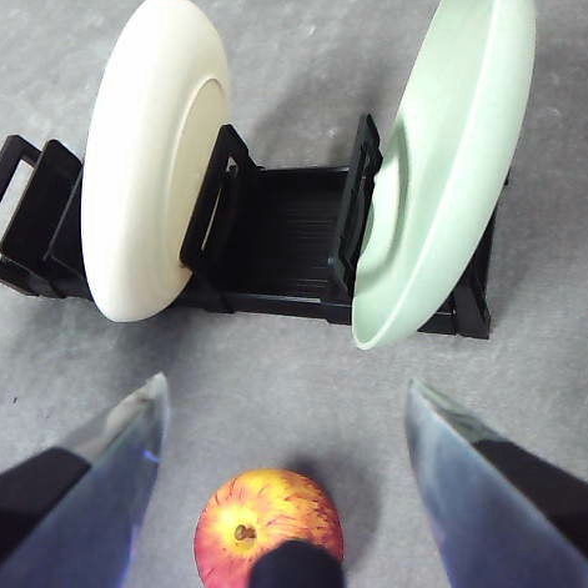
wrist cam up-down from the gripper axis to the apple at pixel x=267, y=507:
Down by 12.6 centimeters
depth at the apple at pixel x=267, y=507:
27.3 centimeters
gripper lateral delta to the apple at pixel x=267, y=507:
Left by 1.0 centimeters
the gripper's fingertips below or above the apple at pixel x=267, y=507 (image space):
Above
